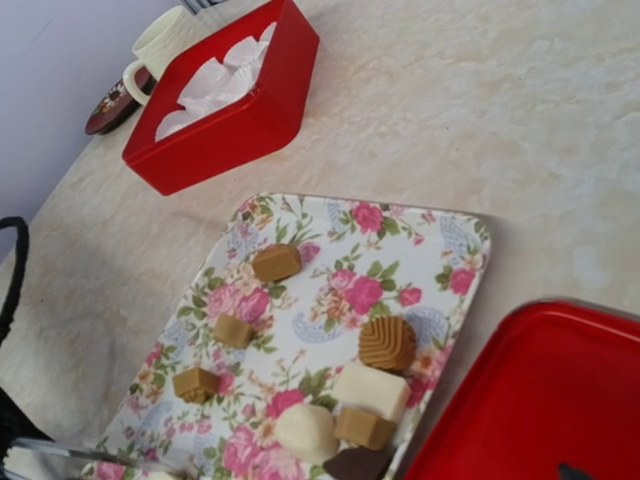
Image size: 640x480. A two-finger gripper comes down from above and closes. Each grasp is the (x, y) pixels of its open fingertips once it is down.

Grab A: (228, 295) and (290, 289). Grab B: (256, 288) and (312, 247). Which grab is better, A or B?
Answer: B

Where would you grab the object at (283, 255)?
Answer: [[279, 311], [292, 231]]

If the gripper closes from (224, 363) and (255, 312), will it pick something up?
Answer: Yes

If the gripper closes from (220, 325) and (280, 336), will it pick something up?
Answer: Yes

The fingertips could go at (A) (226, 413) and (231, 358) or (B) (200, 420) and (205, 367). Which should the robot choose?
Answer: B

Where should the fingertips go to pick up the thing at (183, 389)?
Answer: [[204, 419], [205, 366]]

